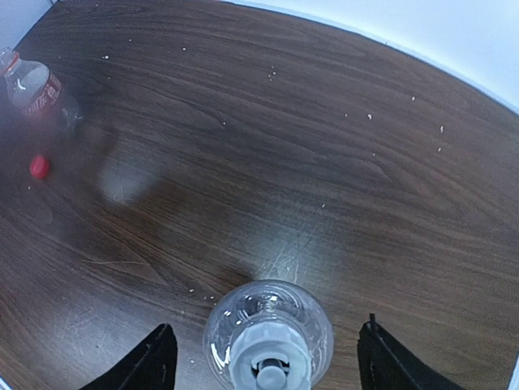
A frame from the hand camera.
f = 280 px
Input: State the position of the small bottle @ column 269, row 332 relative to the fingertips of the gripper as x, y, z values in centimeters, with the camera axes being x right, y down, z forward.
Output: (0.1, -0.3, 0.1)
